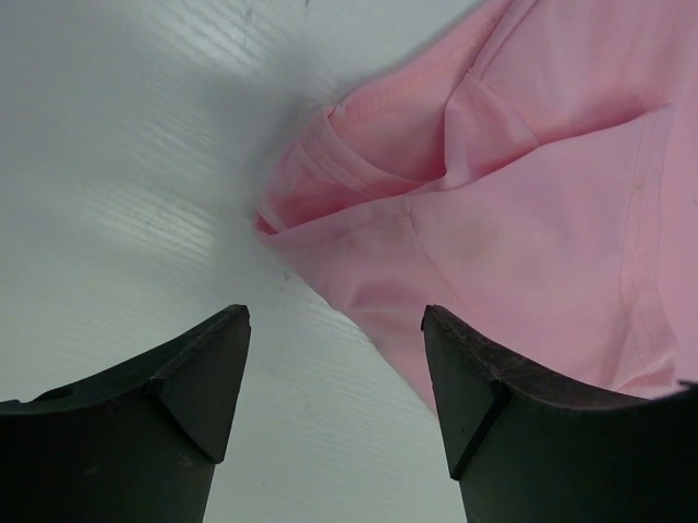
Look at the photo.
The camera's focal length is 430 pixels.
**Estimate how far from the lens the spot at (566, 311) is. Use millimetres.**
236 millimetres

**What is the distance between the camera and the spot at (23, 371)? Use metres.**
0.200 metres

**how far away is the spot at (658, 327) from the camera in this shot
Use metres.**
0.246 metres

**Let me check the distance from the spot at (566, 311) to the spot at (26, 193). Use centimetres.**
26.6 centimetres

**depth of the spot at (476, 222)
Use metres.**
0.207 metres

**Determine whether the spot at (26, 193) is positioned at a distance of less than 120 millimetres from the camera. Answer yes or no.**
No

